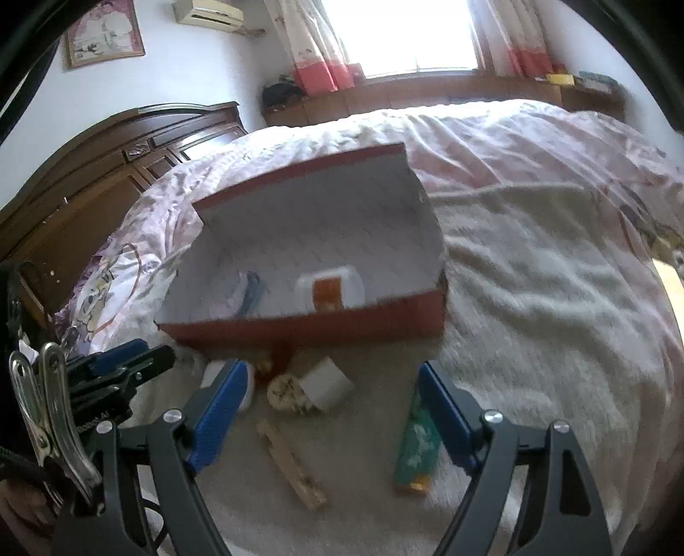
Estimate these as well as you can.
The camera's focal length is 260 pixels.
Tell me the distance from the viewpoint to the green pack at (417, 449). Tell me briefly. That's 132 mm.
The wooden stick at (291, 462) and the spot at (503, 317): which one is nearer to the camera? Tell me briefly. It looks like the wooden stick at (291, 462) is nearer.
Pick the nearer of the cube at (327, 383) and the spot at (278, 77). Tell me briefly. That's the cube at (327, 383).
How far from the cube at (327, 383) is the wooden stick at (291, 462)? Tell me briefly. Roughly 64 mm in a straight line.
